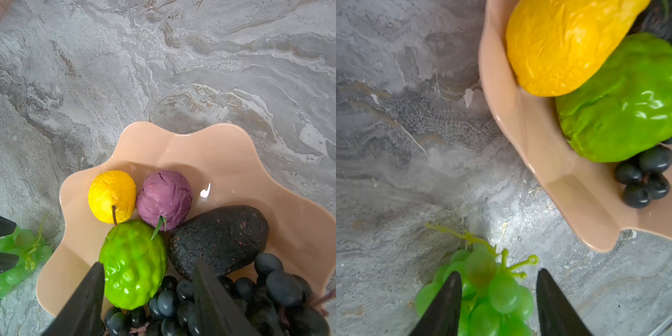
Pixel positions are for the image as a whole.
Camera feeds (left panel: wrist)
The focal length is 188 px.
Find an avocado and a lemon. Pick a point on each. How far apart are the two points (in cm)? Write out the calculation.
Avocado: at (219, 235), depth ≈ 15.3 cm
Lemon: at (112, 194), depth ≈ 16.5 cm
Offset in the image plane ≈ 9.4 cm
Depth offset = 16.5 − 15.3 = 1.2 cm
Total distance = √(offset in the image plane² + depth offset²) = √(9.4² + 1.2²) = 9.5 cm
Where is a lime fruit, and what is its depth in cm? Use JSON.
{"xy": [132, 261], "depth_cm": 15.4}
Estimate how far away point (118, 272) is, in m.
0.153
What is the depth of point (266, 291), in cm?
12.2
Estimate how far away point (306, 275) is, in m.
0.140
